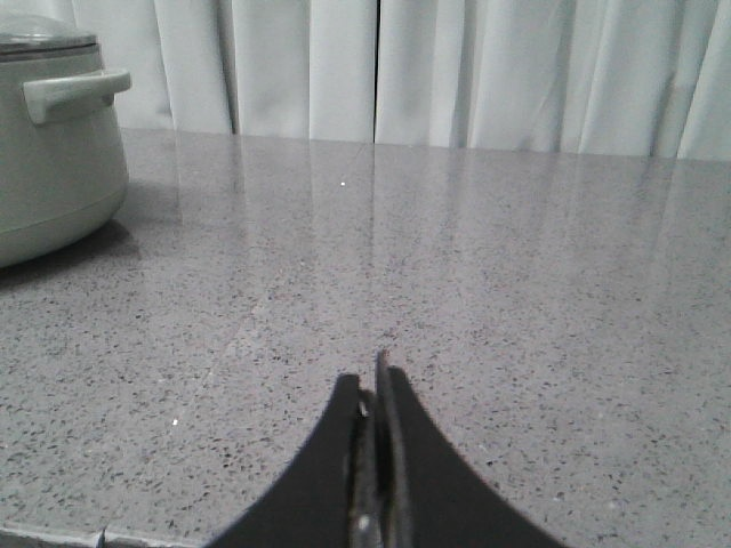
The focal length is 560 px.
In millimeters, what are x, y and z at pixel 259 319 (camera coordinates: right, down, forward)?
(-60, 34, 328)

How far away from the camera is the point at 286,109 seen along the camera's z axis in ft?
2.527

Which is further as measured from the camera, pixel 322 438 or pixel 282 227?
pixel 282 227

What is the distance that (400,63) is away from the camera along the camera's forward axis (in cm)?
71.9

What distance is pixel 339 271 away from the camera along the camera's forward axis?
389 millimetres

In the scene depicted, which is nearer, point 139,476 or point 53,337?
point 139,476

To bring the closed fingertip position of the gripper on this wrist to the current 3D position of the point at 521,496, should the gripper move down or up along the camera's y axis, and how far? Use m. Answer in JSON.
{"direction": "down", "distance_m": 0.057}

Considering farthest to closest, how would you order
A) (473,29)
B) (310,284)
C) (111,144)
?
1. (473,29)
2. (111,144)
3. (310,284)

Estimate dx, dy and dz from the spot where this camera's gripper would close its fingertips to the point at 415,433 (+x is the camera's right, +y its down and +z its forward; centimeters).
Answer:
(0.5, -0.5, -2.9)

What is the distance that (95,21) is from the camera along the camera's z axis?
0.743 m

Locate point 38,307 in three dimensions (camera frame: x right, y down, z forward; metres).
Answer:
(-0.191, 0.028, 0.334)

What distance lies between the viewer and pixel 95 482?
215 mm

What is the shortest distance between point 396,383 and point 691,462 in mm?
189

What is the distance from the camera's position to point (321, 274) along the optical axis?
385mm

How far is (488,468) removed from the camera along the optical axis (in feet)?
0.740

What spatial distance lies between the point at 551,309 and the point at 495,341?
0.190ft

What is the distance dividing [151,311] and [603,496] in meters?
0.253

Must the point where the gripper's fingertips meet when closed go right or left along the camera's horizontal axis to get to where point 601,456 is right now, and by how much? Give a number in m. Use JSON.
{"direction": "right", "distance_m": 0.096}

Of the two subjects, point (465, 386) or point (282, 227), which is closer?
point (465, 386)

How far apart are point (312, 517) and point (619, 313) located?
32.2cm

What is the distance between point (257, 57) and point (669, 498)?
0.683m

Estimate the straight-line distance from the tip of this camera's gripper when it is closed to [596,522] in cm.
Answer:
13.4

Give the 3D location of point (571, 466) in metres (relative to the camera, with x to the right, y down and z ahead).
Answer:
(0.084, 0.083, 0.228)

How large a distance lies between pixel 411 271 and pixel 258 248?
0.387 feet

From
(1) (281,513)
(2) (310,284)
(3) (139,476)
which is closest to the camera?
(1) (281,513)

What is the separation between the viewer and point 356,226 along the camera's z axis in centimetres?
47.2

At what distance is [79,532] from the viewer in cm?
19.5
